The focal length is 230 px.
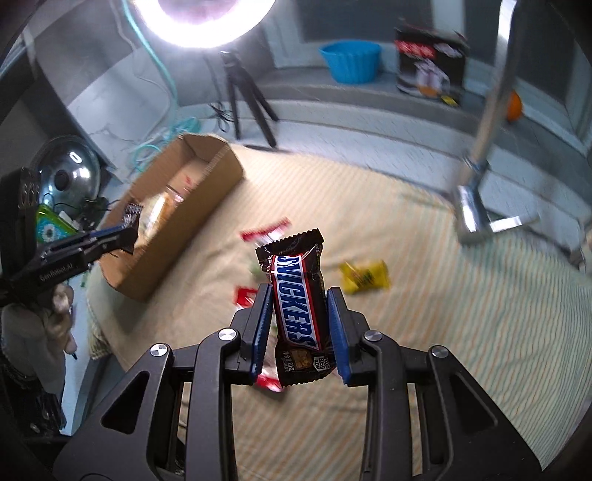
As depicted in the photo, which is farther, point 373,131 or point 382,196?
point 373,131

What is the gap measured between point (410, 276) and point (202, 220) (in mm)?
276

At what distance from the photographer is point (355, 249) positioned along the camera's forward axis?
0.241 metres

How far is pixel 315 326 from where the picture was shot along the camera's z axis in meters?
0.109

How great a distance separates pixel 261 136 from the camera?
0.450 metres

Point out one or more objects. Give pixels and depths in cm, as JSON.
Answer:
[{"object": "yellow candy", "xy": [365, 279], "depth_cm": 21.5}]

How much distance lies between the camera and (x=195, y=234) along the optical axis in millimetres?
304

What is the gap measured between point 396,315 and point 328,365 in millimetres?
120

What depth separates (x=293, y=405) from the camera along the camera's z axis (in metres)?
0.175

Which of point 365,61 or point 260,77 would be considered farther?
point 260,77

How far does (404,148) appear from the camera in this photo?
0.348m

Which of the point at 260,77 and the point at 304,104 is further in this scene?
the point at 260,77

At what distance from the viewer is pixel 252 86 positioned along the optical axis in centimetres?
34.7

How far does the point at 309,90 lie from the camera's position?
0.379 meters

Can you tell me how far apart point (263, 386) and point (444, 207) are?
0.282 metres

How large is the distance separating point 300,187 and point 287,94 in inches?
9.96

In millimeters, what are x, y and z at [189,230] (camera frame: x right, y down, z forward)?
(-149, -5, 291)

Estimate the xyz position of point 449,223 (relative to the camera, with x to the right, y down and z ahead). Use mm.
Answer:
(178, -12, 224)
